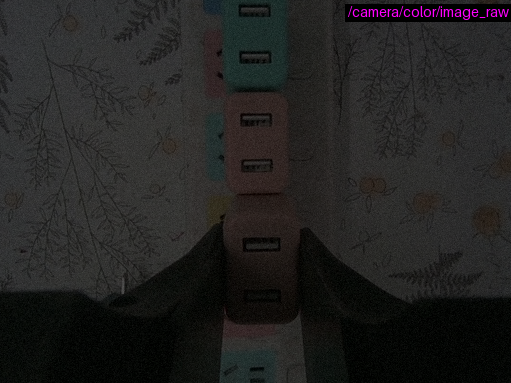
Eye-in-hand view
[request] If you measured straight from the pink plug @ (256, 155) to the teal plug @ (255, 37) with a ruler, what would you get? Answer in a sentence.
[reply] A string stretched from the pink plug @ (256, 155) to the teal plug @ (255, 37) would measure 4.3 cm.
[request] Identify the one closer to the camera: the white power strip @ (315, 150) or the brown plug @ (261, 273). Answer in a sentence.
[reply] From the camera's viewpoint, the closer of the white power strip @ (315, 150) and the brown plug @ (261, 273) is the brown plug.
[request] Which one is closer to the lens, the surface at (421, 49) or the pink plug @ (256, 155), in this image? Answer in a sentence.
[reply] Between the surface at (421, 49) and the pink plug @ (256, 155), the one that comes first in depth is the pink plug @ (256, 155).
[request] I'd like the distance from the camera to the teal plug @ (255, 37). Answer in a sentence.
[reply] The teal plug @ (255, 37) lies at roughly 13.5 cm from the camera.
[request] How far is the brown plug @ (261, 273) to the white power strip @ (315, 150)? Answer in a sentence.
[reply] The real-world distance between the brown plug @ (261, 273) and the white power strip @ (315, 150) is approximately 8.7 cm.
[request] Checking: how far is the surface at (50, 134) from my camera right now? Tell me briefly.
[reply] The camera depth at the surface at (50, 134) is 21.8 cm.
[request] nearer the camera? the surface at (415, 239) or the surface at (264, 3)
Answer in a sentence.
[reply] Comparing the surface at (415, 239) with the surface at (264, 3), the nearer to the camera is the surface at (264, 3).
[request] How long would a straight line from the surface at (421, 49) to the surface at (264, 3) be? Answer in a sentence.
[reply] Between the surface at (421, 49) and the surface at (264, 3), the distance is 13.1 cm.
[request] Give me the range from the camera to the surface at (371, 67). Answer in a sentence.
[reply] From where the picture was taken, the surface at (371, 67) is about 22.0 cm away.
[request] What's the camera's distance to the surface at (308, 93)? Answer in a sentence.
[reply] In camera coordinates, the surface at (308, 93) has a depth of 19.2 cm.
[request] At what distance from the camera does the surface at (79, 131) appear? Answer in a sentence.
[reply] The picture puts the surface at (79, 131) at a depth of 21.8 cm.
